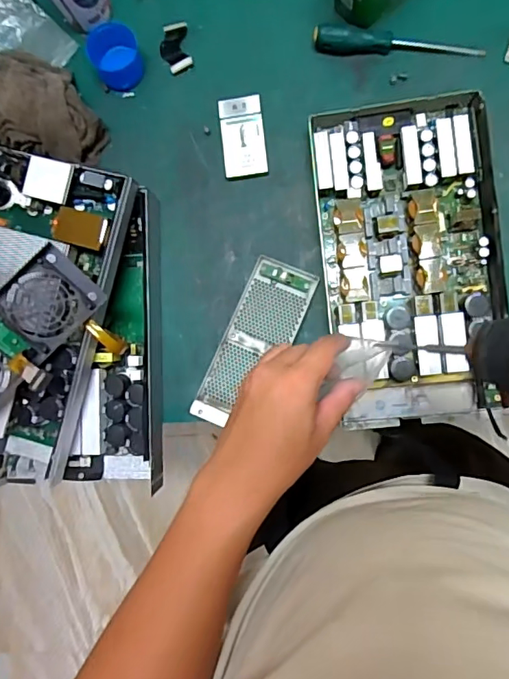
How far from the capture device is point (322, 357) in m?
0.371

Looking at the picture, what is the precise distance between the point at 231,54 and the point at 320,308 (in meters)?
0.359

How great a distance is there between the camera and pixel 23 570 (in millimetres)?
1475

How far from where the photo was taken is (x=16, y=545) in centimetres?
147.7

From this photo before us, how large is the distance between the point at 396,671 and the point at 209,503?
15.2 cm

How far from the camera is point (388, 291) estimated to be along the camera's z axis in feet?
2.057

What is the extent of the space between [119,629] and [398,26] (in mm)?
717

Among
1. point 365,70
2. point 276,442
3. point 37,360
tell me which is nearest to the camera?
point 276,442

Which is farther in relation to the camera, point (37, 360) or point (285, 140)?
point (285, 140)

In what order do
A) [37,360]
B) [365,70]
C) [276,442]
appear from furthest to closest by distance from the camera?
[365,70] → [37,360] → [276,442]

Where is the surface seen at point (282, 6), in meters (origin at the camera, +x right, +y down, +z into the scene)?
(0.037, -0.444, 0.669)

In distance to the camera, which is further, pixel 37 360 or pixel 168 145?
pixel 168 145

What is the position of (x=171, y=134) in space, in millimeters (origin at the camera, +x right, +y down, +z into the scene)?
(-113, -279, 682)

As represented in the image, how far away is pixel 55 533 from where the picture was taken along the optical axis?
1.473 metres

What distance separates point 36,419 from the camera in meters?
0.601

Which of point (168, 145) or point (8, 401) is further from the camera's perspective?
point (168, 145)

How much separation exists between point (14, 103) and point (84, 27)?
0.468ft

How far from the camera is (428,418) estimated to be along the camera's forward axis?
0.644 metres

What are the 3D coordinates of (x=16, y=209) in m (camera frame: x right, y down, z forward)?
(-0.300, -0.164, 0.633)

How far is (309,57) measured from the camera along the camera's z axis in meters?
0.658

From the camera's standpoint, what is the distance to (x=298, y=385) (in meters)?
0.349

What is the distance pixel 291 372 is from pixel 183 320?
34.9cm

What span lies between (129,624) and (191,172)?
0.541 metres
